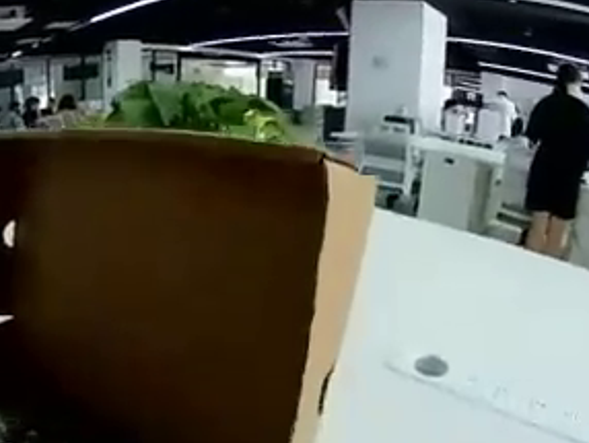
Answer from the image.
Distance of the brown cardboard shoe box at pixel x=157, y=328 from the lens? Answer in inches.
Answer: 8.5
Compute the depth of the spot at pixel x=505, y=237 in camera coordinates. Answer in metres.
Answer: 2.875
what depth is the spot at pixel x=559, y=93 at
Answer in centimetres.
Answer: 221.7
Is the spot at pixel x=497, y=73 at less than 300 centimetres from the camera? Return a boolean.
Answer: false
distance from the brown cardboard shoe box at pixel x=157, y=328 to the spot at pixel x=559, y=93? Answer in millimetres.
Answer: 2759
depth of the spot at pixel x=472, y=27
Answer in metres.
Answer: 5.668
